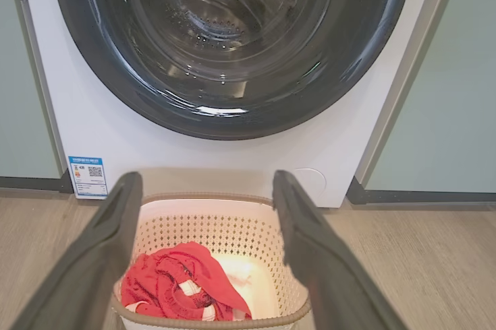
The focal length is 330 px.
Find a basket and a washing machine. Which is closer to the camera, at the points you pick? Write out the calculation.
Basket: at (229, 223), depth ≈ 61.4 cm
Washing machine: at (223, 17), depth ≈ 52.7 cm
Compare the depths: 52.7 < 61.4
Closer to the camera: washing machine
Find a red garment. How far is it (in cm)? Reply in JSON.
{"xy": [167, 268], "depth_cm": 50.6}
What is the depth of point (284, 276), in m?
0.56
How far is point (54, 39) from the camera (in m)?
0.52
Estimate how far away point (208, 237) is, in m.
0.62
